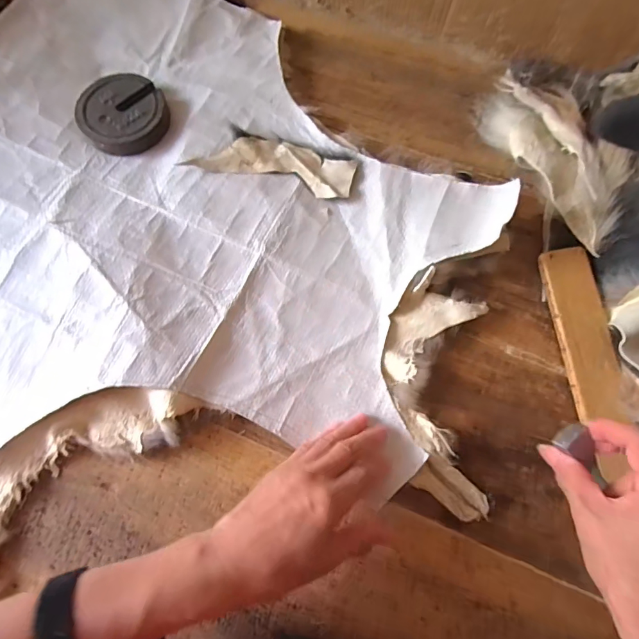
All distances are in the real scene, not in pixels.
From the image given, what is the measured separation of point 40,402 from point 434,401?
357mm

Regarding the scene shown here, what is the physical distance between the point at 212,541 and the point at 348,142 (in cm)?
40.2

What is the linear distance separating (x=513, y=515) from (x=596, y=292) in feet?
0.737

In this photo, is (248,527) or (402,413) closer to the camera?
(248,527)

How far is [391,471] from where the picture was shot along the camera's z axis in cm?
35.4

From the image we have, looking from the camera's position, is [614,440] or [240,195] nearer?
[614,440]

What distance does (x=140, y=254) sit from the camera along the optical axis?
41.4 cm

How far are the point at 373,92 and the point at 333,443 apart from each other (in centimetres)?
40.8

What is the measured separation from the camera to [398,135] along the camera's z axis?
0.476 meters

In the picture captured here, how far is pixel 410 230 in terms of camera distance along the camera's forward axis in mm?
415

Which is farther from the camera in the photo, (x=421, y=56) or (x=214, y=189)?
(x=421, y=56)

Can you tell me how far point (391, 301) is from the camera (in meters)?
0.403

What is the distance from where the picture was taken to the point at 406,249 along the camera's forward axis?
0.412 m

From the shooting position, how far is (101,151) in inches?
17.96

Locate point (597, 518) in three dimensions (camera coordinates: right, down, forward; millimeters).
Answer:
(177, 126, 263)

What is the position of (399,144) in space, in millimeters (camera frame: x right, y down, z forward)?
(91, -198, 469)

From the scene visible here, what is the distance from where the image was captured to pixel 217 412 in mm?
378

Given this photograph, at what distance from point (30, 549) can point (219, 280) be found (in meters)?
0.287

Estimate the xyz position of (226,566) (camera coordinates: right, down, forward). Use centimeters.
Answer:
(-5.9, 15.8, 26.5)

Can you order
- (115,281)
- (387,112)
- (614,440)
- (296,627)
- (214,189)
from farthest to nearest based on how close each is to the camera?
(387,112), (214,189), (115,281), (296,627), (614,440)

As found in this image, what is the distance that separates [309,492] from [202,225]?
11.21 inches

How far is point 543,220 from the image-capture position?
445 millimetres

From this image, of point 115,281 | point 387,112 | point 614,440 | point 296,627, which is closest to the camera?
point 614,440
